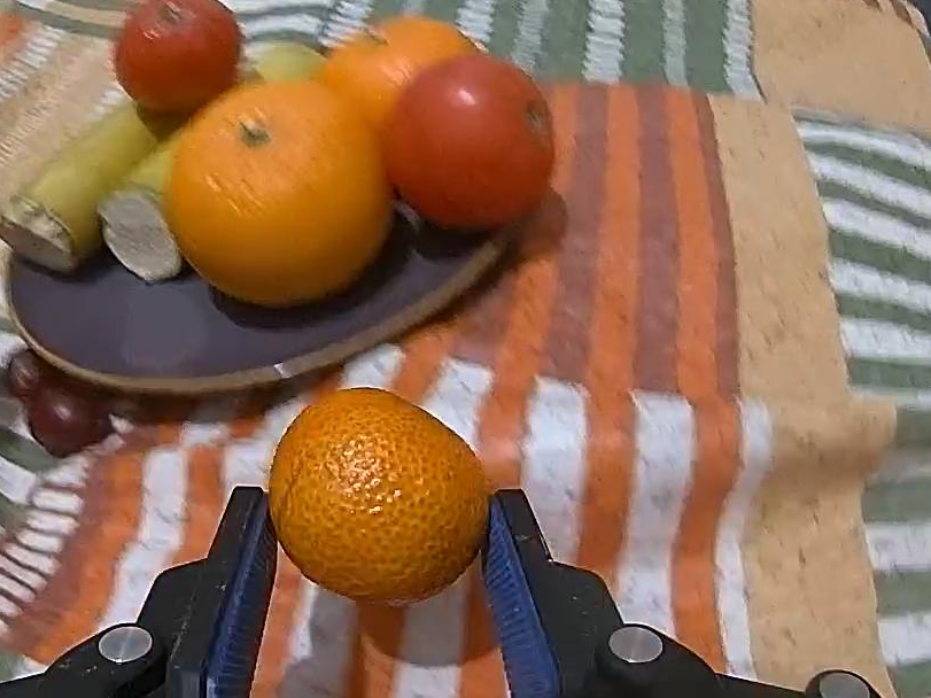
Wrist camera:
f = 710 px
The horizontal direction the big orange at column 377, row 493 must move in the image to reach the dark purple plate at column 121, row 332 is left.
Left/right direction to push the big orange at column 377, row 493 to the tomato at column 178, row 41: left.
Pushing the big orange at column 377, row 493 to the tomato at column 178, row 41 moves it, in depth from the camera, farther
toward the dark purple plate at column 121, row 332, the camera-relative depth direction for the big orange at column 377, row 493: farther
Toward the dark purple plate at column 121, row 332, the tomato at column 178, row 41 must move in the image in this vertical direction: down.
